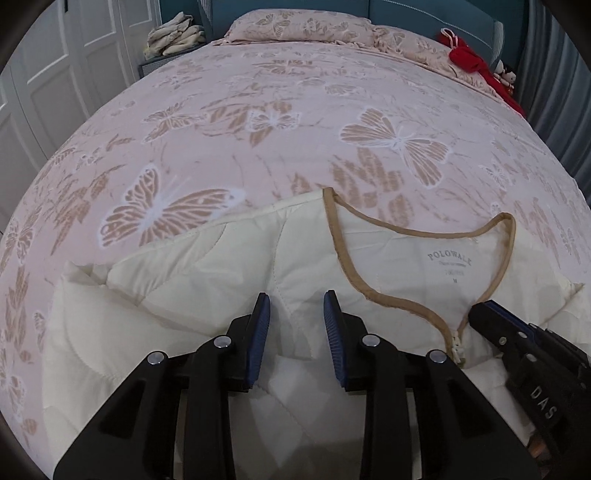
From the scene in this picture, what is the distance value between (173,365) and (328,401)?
6.7 centimetres

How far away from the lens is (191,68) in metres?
0.453

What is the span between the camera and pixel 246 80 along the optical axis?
1.122ft

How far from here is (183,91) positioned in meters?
0.328

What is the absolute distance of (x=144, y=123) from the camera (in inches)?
10.23

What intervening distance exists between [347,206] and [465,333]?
128 millimetres

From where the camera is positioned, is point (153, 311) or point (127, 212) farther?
point (127, 212)

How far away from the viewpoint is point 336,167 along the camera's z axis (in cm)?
19.9

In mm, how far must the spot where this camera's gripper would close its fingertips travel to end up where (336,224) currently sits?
54

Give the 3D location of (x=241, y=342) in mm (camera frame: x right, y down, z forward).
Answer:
(-21, 39, 79)

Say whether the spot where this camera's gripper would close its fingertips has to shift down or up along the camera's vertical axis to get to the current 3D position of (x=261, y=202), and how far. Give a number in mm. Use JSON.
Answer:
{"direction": "up", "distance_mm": 63}

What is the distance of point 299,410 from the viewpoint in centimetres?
8.0

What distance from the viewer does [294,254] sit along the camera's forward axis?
134mm

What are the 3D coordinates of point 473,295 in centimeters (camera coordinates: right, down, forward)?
(12.6, 4.0, 12.1)

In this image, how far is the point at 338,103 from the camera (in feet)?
0.935

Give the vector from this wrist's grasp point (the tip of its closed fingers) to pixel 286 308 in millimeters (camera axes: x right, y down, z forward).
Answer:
(-5, 2, -11)

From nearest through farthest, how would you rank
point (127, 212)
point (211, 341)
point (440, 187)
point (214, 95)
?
point (211, 341), point (127, 212), point (440, 187), point (214, 95)

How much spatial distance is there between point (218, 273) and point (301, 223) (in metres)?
0.059

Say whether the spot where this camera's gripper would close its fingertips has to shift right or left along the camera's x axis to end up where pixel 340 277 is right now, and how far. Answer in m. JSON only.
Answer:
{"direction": "right", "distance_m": 0.026}

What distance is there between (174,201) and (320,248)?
129 millimetres

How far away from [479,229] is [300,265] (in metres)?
0.178

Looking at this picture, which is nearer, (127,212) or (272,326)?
(272,326)

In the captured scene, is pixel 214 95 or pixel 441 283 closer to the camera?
pixel 441 283

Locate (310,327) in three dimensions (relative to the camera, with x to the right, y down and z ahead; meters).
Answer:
(0.008, 0.046, 0.113)

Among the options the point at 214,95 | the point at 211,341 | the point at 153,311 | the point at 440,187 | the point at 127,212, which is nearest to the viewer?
the point at 211,341

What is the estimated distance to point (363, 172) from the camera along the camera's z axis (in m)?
0.197

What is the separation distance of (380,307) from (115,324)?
0.148 meters
